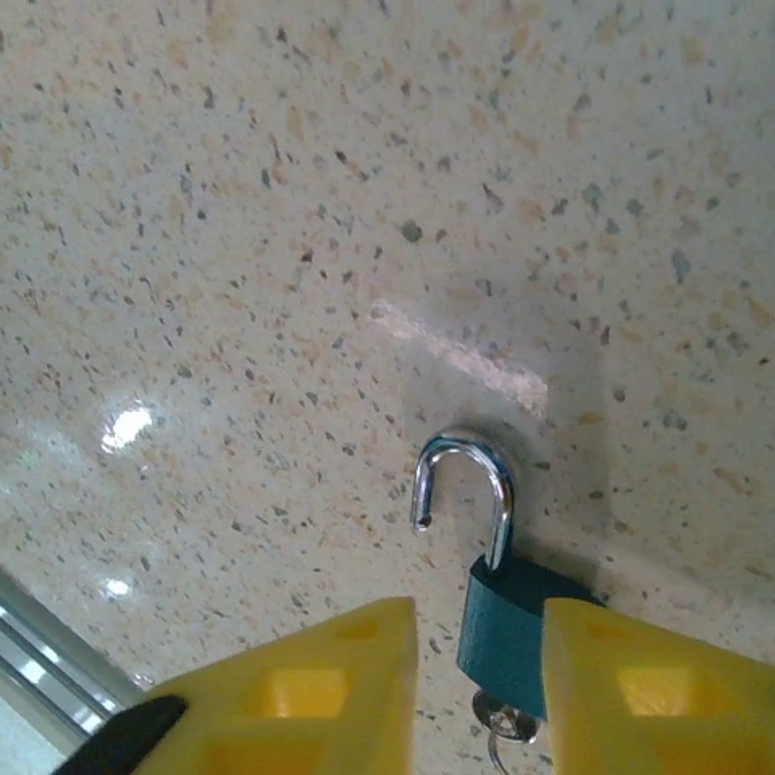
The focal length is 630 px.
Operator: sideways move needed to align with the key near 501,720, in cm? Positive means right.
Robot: 0.5
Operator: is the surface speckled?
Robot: yes, it's pale with lots of darker and tan flecks.
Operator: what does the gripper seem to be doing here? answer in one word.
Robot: grasping
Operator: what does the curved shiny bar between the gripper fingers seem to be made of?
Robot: it looks like shiny metal.
